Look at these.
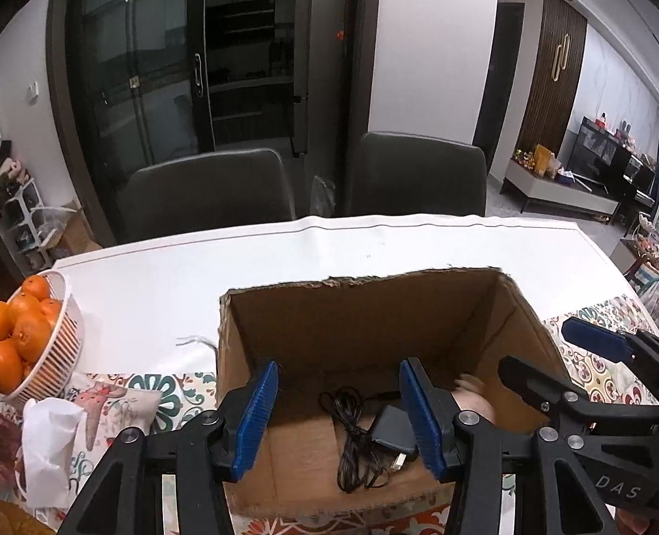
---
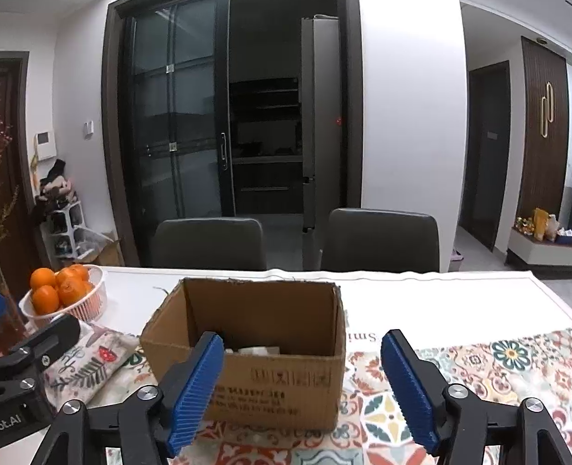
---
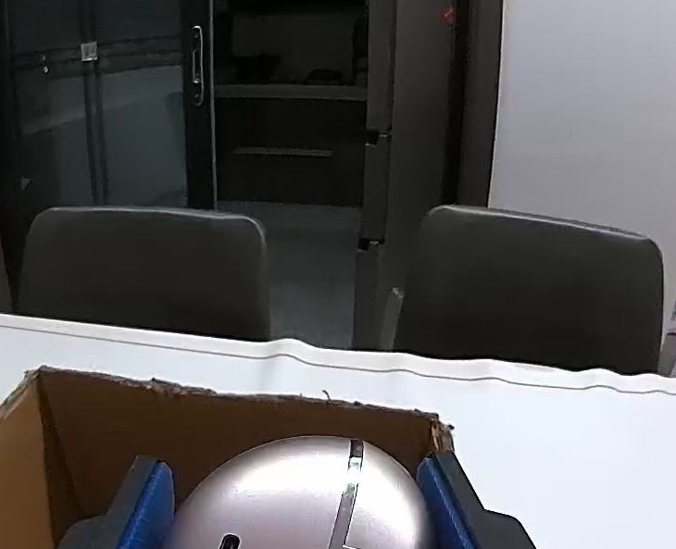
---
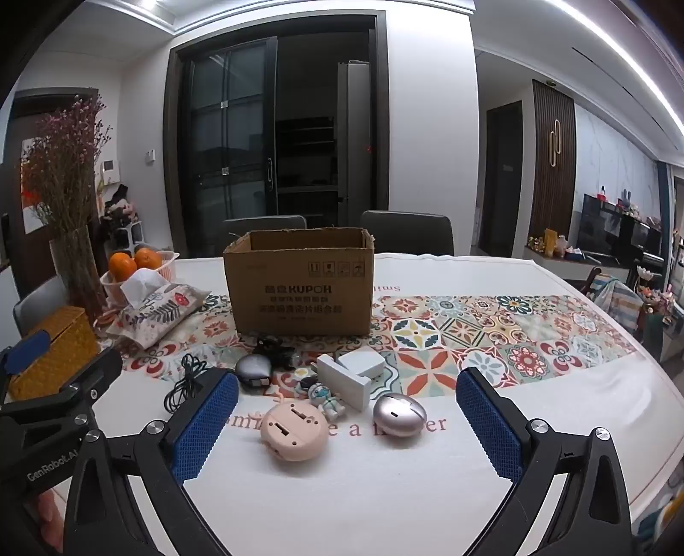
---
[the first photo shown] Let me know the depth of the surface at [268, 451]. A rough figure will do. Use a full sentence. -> The surface at [268, 451] has a depth from the camera of 22 cm.
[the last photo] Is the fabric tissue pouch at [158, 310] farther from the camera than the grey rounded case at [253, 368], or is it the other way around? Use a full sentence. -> Given the fabric tissue pouch at [158, 310] and the grey rounded case at [253, 368], the farther one from the lens is the fabric tissue pouch.
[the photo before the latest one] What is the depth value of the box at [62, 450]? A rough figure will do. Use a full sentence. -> The box at [62, 450] appears at a camera distance of 31 cm.
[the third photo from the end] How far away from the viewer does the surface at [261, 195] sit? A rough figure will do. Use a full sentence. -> From the lens, the surface at [261, 195] is about 344 cm away.
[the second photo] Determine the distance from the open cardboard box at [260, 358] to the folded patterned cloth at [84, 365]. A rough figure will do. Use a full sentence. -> As the crow flies, the open cardboard box at [260, 358] to the folded patterned cloth at [84, 365] is 32 cm.
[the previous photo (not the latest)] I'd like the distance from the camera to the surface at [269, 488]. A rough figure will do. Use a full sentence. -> The photo places the surface at [269, 488] at a depth of 9 cm.
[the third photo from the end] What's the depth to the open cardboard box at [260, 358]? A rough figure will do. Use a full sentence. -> The scene depth at the open cardboard box at [260, 358] is 26 cm.
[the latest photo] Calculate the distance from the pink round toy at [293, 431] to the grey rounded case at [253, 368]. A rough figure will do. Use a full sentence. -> The distance separating the pink round toy at [293, 431] and the grey rounded case at [253, 368] is roughly 12 cm.
